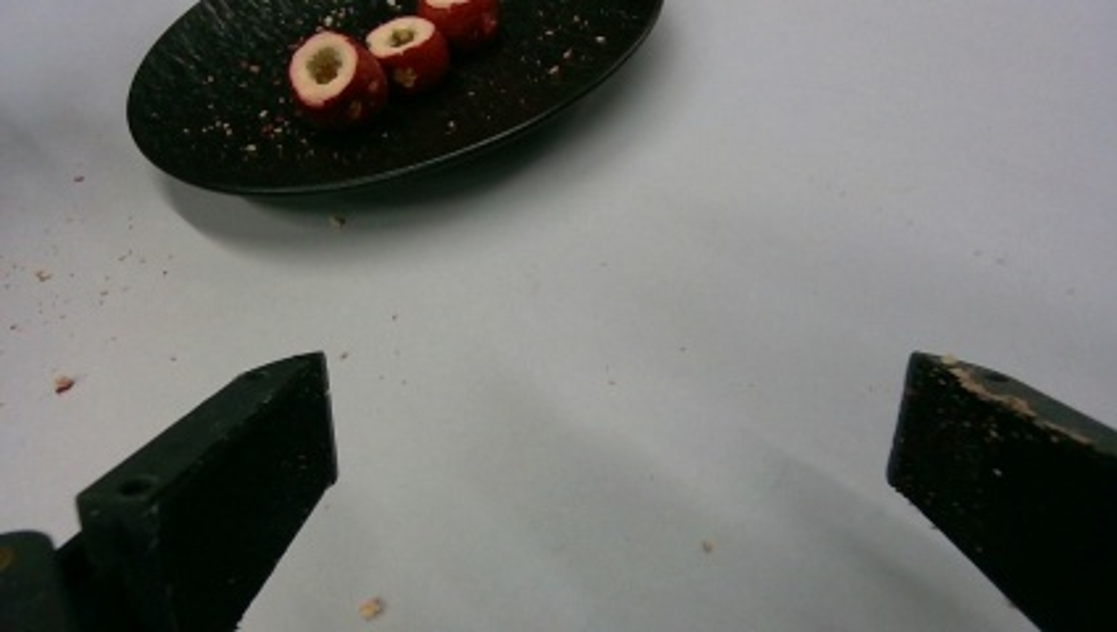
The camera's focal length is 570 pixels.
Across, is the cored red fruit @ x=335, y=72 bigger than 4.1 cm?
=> no
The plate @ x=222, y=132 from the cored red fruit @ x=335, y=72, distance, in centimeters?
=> It's about 4.9 cm.
